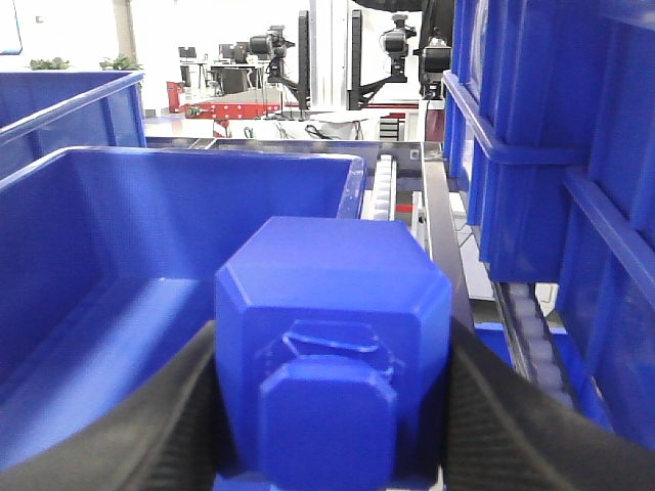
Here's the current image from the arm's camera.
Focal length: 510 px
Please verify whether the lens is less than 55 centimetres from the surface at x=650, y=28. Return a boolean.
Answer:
True
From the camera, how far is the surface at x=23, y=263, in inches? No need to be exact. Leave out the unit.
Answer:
20
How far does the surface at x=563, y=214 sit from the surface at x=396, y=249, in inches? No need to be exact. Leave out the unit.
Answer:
20
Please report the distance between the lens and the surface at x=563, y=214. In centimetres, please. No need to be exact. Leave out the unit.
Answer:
57
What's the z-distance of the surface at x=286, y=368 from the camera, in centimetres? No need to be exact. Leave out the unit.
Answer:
8
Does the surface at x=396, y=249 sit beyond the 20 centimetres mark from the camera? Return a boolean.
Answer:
False
